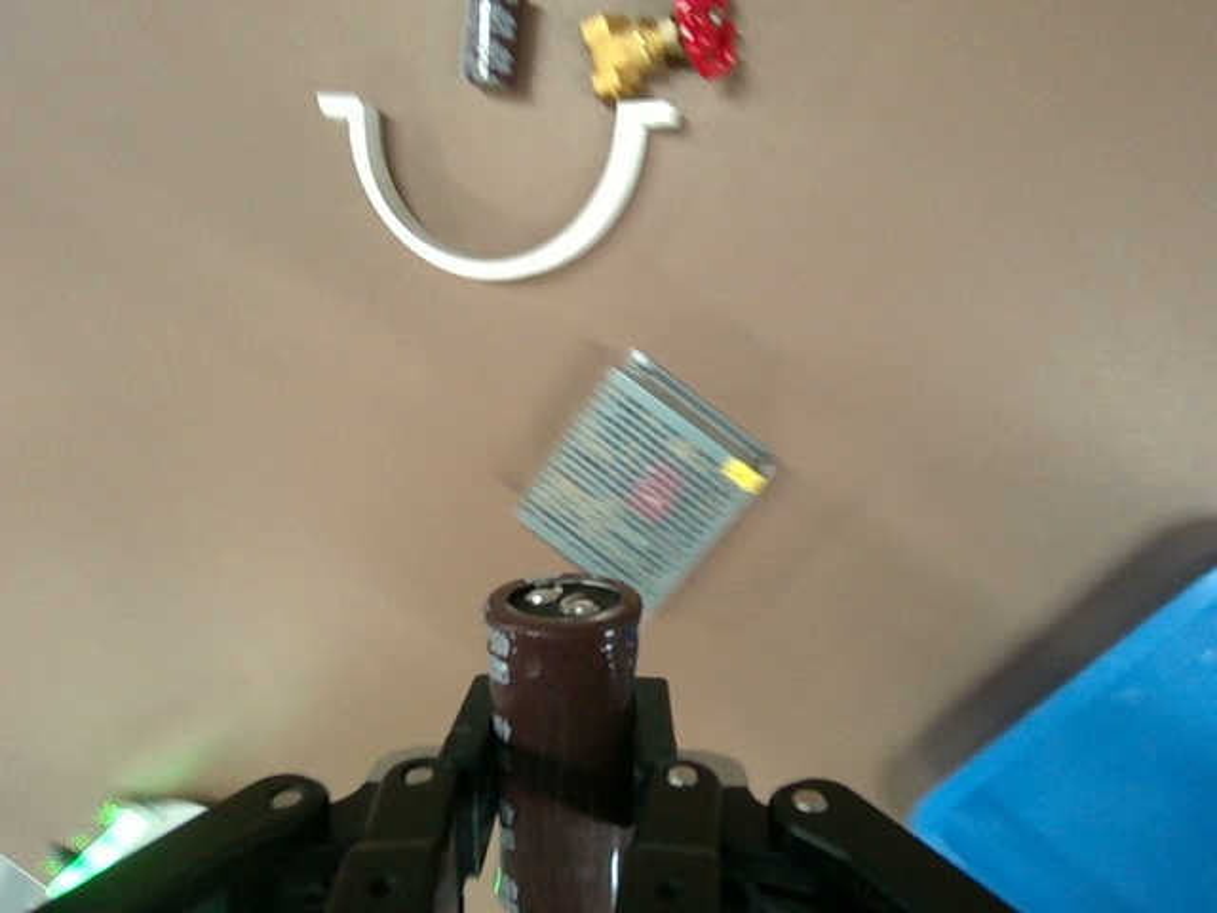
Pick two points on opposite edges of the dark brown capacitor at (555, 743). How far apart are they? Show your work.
True span ≈ 2.3 cm
Edges: (501, 743), (630, 743)
Span in the image = 630 - 501 = 129 px
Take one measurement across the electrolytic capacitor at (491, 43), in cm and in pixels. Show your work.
True span ≈ 2.8 cm
Edges: (464, 41), (518, 46)
Span in the image = sqrt((518 - 464)^2 + (46 - 41)^2) = 54 px
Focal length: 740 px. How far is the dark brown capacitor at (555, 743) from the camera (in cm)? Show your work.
Depth = focal length * true span / span in the image = 740 * 2.3 / 129 = 13.2 cm
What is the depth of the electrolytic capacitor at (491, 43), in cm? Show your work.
Depth = focal length * true span / span in the image = 740 * 2.8 / 54 = 38.4 cm
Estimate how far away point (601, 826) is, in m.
0.132
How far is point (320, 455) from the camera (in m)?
0.500
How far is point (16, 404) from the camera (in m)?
0.550
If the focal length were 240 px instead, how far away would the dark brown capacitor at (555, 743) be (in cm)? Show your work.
Depth = focal length * true span / span in the image = 240 * 2.3 / 129 = 4.3 cm
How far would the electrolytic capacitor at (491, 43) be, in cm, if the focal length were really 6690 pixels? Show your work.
Depth = focal length * true span / span in the image = 6690 * 2.8 / 54 = 346.9 cm
